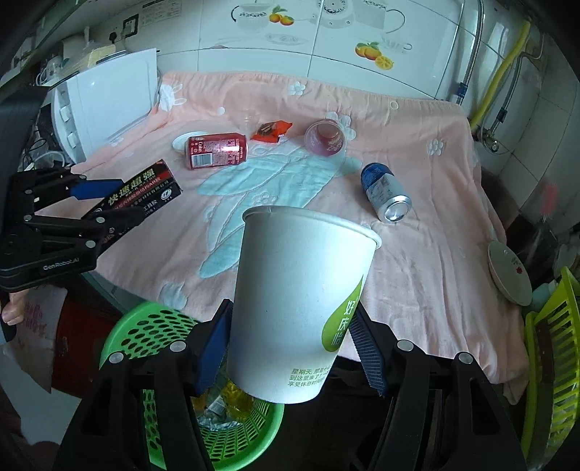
**Say which is nearer to the lens: the surface at (232, 246) or the surface at (471, 220).**
The surface at (232, 246)

**Say which is nearer to the lens: the surface at (191, 376) or the surface at (401, 266).**
The surface at (191, 376)

**Say which is nearer to the lens: the surface at (376, 277) or the surface at (409, 166).**
The surface at (376, 277)

**Compute the depth of the surface at (480, 248) in camera coordinates. Round it.**
About 15in

**How long would a straight line from the surface at (376, 277) to the surface at (401, 266) be? Round it.**
About 2in

**In three-dimensional space, how far apart are the surface at (480, 248) and the surface at (409, 166)? Round it.**
About 10in

